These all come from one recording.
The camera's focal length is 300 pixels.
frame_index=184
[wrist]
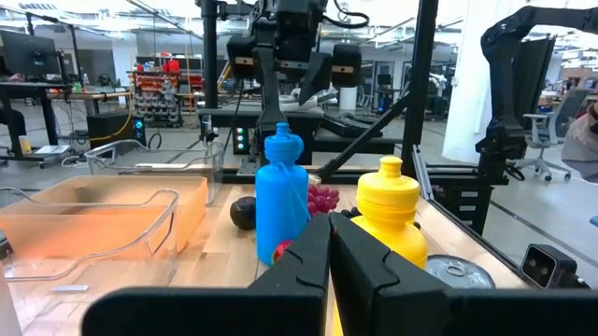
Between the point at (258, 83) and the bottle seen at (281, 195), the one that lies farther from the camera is the point at (258, 83).
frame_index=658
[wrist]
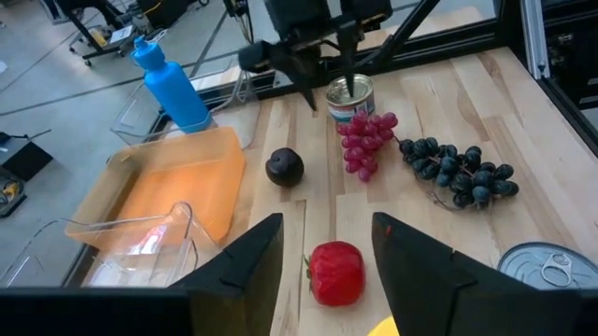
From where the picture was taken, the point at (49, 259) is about 43 centimeters away.
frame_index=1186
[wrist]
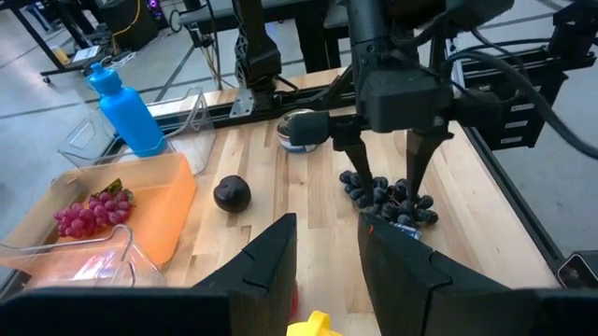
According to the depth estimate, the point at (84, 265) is 43 centimeters from the camera.
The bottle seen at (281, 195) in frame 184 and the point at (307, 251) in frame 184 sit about 31 centimeters from each other.
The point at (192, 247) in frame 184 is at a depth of 47 centimeters.
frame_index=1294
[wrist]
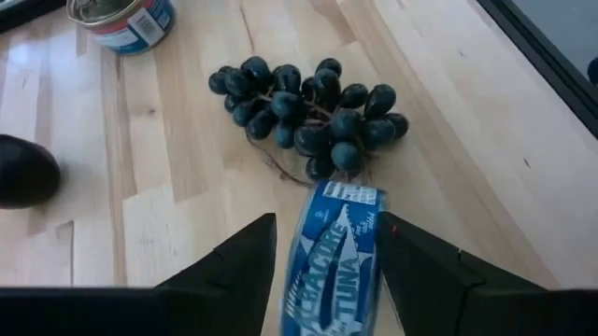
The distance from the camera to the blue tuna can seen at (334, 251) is 11 centimeters.
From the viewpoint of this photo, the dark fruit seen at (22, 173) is 22 centimeters away.
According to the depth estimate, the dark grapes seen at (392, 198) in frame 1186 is 42 centimeters from the camera.
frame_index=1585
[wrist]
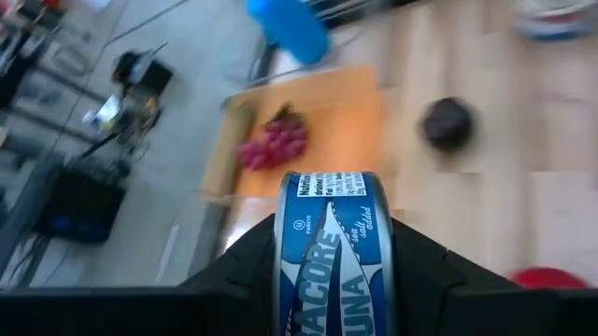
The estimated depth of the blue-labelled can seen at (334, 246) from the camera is 8 centimeters.
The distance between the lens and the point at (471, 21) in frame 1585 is 39 centimeters.
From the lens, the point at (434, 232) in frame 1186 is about 39 centimeters away.
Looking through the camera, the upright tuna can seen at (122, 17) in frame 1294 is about 26 centimeters away.
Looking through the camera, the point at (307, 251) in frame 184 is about 7 centimeters away.
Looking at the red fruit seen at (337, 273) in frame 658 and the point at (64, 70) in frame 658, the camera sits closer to the red fruit seen at (337, 273) in frame 658.
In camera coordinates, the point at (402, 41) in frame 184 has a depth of 445 centimeters.
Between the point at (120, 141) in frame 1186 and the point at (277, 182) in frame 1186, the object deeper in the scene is the point at (120, 141) in frame 1186.
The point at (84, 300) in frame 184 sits 35 centimeters from the camera.
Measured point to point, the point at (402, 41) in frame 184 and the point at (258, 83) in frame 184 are 464 centimeters apart.
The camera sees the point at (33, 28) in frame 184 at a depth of 429 centimeters.
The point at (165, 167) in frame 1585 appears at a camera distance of 235 centimeters.
